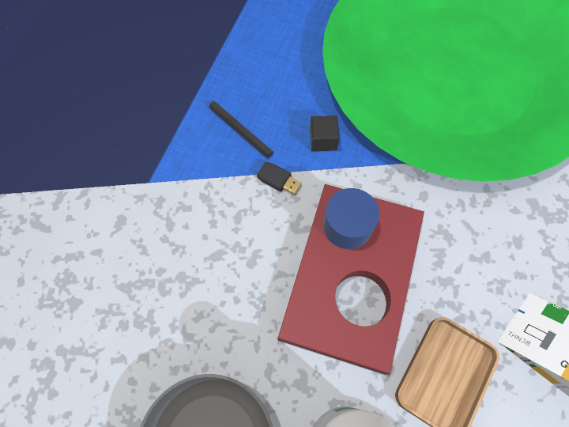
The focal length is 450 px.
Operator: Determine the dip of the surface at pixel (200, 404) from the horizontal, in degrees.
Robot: 0
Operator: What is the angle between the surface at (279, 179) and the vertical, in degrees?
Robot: 90
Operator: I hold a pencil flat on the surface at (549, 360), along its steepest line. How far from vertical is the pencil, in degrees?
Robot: 60
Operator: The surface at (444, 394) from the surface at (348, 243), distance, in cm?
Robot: 13
